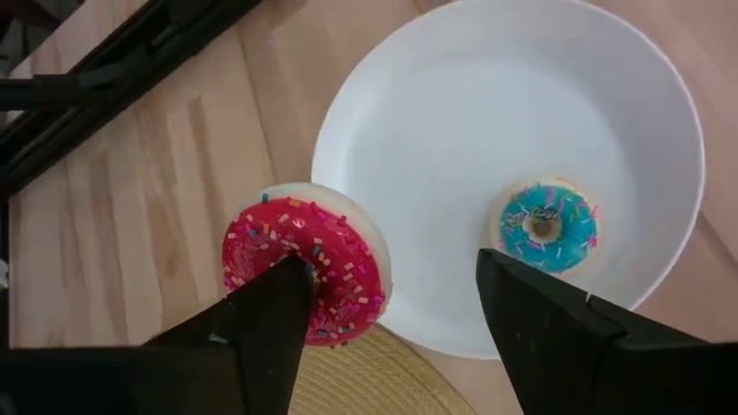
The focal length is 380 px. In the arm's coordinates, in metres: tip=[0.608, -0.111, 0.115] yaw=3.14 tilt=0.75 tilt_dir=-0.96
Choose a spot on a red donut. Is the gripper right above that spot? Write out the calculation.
Red donut: pixel (345, 268)
Where the gripper would land: (402, 269)
Offset right in the picture ≈ -0.007 m
Offset up in the picture ≈ -0.001 m
Picture right, in the arm's axes = (cos(yaw), sin(yaw)) = (cos(3.14), sin(3.14)) = (-1.000, 0.002)
Picture up, in the arm's axes = (-sin(yaw), cos(yaw)) = (-0.002, -1.000)
Move = offset right · picture right + offset up · picture up = -0.007 · (-1.000, 0.002) + (-0.001) · (-0.002, -1.000) = (0.007, 0.001) m
Target = tip + move = (0.608, -0.111) + (0.007, 0.001) = (0.615, -0.110) m
Length of the move = √(0.007² + 0.001²) = 0.007 m
Lined up (within 0.02 m)? 0.007 < 0.02, so yes
